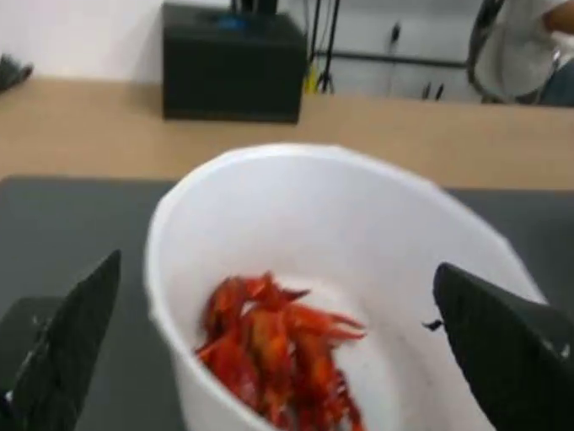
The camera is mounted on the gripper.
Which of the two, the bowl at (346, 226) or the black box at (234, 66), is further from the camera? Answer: the black box
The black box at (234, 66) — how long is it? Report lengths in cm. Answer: around 19.8 centimeters
